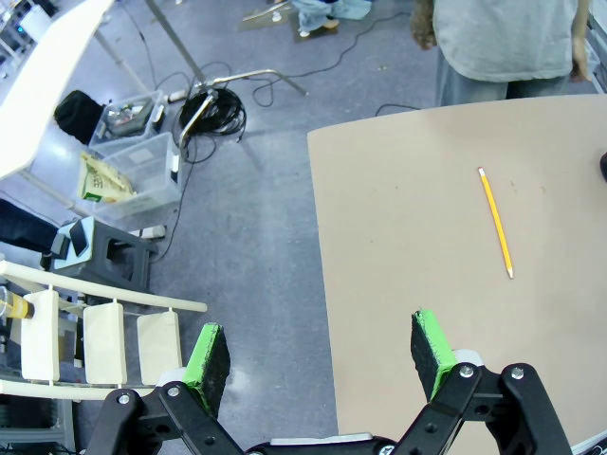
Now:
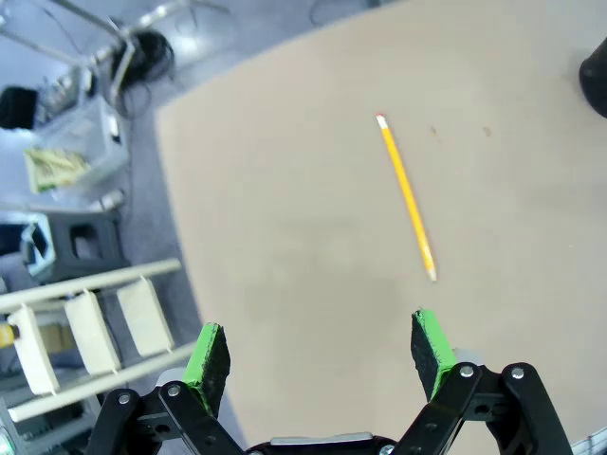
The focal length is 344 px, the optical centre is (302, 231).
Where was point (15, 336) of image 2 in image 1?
[28, 314]
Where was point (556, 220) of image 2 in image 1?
[588, 248]
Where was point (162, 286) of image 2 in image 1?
[182, 327]
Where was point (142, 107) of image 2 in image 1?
[205, 156]
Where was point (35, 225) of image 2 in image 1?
[78, 223]
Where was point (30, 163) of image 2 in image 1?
[84, 168]
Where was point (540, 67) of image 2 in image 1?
[578, 154]
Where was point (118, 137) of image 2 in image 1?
[175, 175]
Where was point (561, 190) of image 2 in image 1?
[590, 229]
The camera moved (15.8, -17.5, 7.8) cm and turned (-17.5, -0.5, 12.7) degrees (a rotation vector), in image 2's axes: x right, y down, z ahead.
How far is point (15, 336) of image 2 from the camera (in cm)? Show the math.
Same point in image 1: (28, 314)
Lens distortion: too large to triangulate
Depth by eye ~ 86.5 cm
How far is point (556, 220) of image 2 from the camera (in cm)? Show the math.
Same point in image 1: (588, 248)
Lens distortion: too large to triangulate
Depth by eye ~ 28.7 cm
